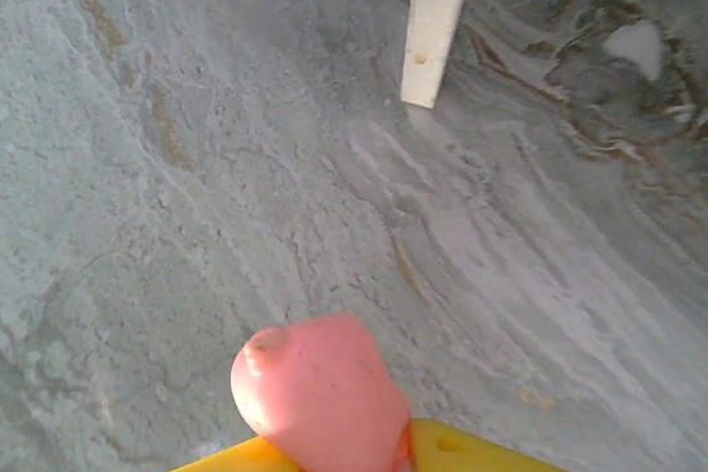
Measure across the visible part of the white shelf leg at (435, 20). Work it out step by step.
True span ~ 1.2 cm
Edge pixels: (409, 14), (457, 26)
Span in pixels = sqrt((457 - 409)**2 + (26 - 14)**2) = 49 px
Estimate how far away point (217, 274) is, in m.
0.18
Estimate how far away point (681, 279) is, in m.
0.17
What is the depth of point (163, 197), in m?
0.18
